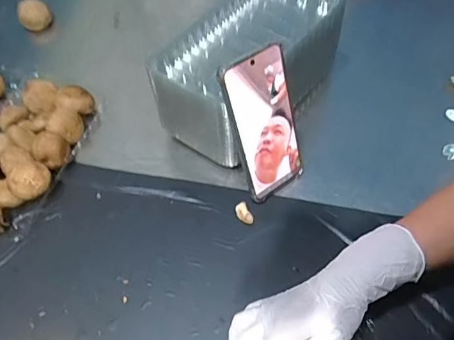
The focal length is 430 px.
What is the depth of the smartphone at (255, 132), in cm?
45.9
